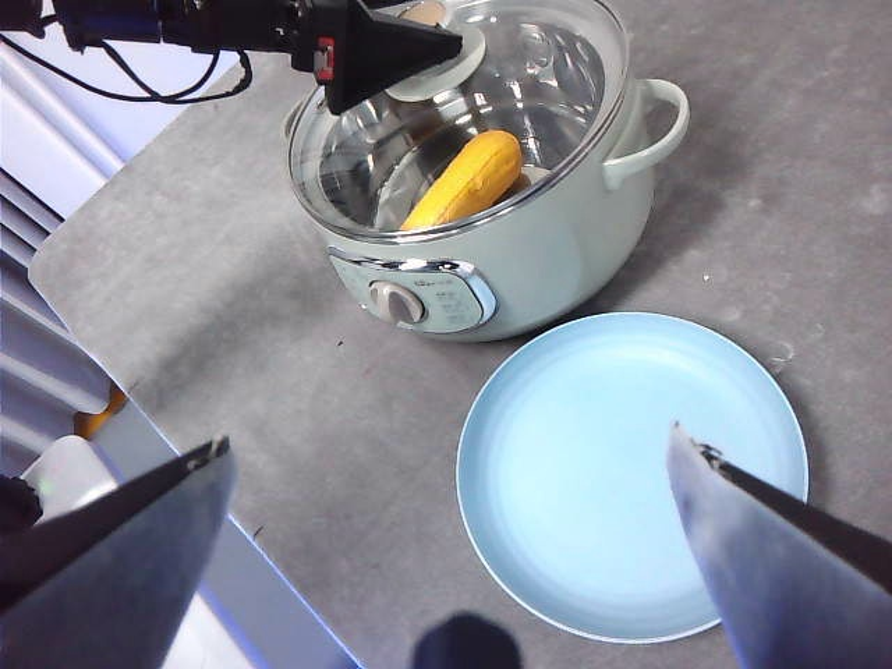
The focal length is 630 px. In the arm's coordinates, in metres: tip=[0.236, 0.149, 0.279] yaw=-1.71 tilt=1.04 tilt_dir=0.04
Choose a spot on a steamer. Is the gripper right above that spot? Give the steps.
Steamer: at (538, 251)
Spot straight below the gripper: (595, 667)
Offset right in the picture ≈ 0.004 m
Offset up in the picture ≈ 0.208 m
Picture right, in the arm's axes = (cos(yaw), sin(yaw)) = (cos(-1.71), sin(-1.71)) = (-0.139, -0.990)
Picture up, in the arm's axes = (-sin(yaw), cos(yaw)) = (0.990, -0.139)
Move = offset right * picture right + offset up * picture up = 0.004 * (-0.139, -0.990) + 0.208 * (0.990, -0.139) = (0.205, -0.033) m
Target = tip + move = (0.236, 0.149) + (0.205, -0.033) = (0.441, 0.116) m
Distance to move = sqrt(0.205^2 + (-0.033)^2) = 0.208 m
Lined up (within 0.02 m)? 0.208 >= 0.02, so no
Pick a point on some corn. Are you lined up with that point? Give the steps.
Corn: at (466, 179)
Spot straight below the gripper: (595, 667)
Offset right in the picture ≈ -0.043 m
Offset up in the picture ≈ 0.301 m
Picture right, in the arm's axes = (cos(yaw), sin(yaw)) = (cos(-1.71), sin(-1.71)) = (-0.139, -0.990)
Picture up, in the arm's axes = (-sin(yaw), cos(yaw)) = (0.990, -0.139)
Move = offset right * picture right + offset up * picture up = -0.043 * (-0.139, -0.990) + 0.301 * (0.990, -0.139) = (0.304, 0.001) m
Target = tip + move = (0.236, 0.149) + (0.304, 0.001) = (0.540, 0.150) m
Distance to move = sqrt(0.304^2 + 0.001^2) = 0.304 m
Lined up (within 0.02 m)? 0.304 >= 0.02, so no
